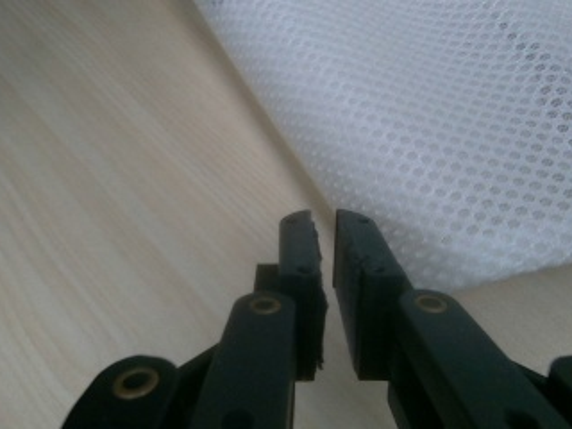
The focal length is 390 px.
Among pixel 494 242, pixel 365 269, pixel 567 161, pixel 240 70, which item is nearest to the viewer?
pixel 365 269

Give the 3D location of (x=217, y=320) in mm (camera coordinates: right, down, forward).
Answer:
(-25, 39, 143)

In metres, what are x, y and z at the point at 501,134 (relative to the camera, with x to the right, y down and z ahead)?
(0.069, -0.026, 0.124)

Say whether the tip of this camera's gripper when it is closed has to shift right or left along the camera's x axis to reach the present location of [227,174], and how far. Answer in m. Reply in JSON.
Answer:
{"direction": "left", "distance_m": 0.032}

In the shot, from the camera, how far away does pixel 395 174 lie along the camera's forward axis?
118 mm

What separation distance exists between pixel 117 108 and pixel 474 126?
0.146 meters

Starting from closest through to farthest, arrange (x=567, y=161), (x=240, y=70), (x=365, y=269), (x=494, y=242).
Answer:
(x=365, y=269) < (x=494, y=242) < (x=567, y=161) < (x=240, y=70)

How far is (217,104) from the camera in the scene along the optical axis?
0.165 meters

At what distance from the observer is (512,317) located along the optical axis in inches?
4.96

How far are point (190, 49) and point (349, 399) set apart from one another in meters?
0.156

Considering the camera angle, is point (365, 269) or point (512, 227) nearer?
point (365, 269)

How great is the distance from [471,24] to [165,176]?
0.439 ft

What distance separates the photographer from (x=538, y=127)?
13.3 cm

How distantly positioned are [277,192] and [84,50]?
121mm

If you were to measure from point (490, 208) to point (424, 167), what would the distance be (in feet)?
0.071

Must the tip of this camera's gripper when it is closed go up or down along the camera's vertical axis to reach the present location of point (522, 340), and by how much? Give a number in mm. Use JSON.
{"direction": "down", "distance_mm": 34}

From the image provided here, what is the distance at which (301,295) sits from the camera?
7.6cm

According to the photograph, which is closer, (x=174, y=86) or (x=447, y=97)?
(x=447, y=97)

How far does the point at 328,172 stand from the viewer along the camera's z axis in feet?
0.434

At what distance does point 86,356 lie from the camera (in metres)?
0.150

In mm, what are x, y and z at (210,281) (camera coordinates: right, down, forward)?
(-29, 25, 147)

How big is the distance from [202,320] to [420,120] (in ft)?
0.341

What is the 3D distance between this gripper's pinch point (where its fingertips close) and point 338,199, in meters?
0.022

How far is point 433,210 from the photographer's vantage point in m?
0.110

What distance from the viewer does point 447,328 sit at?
6.2cm

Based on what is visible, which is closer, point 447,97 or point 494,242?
point 494,242

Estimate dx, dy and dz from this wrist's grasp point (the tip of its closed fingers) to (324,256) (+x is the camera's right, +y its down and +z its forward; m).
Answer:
(0.004, 0.008, 0.017)
